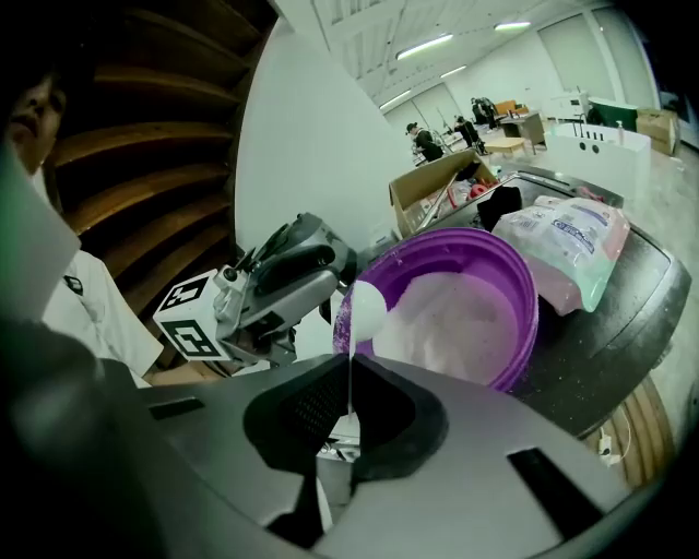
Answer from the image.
Operator: If you measured straight from the surface at [423, 274] to the scoop seen at [364, 308] with a ruler, what would you get? Reply in plain English.
Robot: My estimate is 11.6 cm.
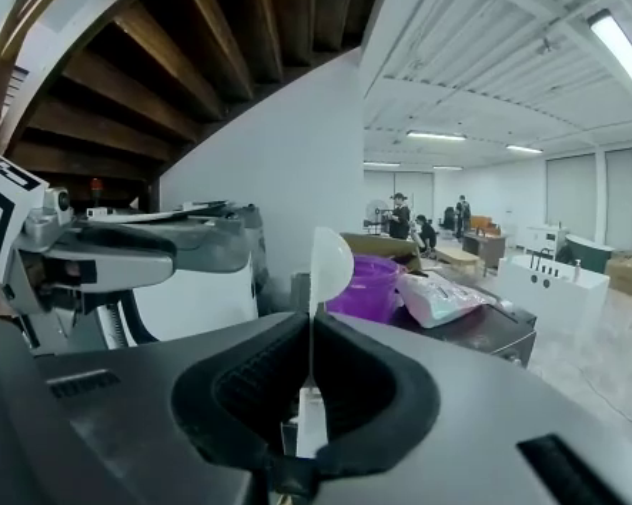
Operator: If you measured straight from the surface at [291, 268] to the thin white plastic scoop seen at [330, 261] with a ruler, what would you get? Reply in plain English.
Robot: My estimate is 177.3 cm.
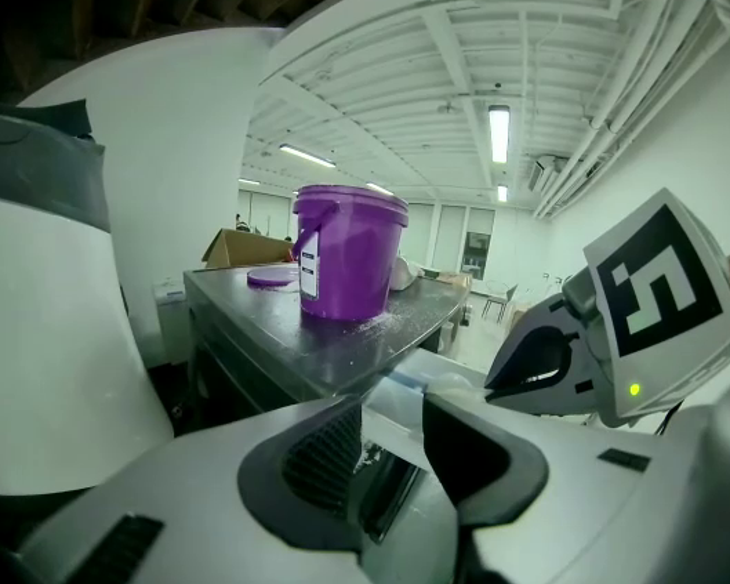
Operator: If you measured straight from the surface at [583, 243] to the bucket seen at [348, 254] with a ruler, what would you get? Reply in plain English.
Robot: My estimate is 360.6 cm.
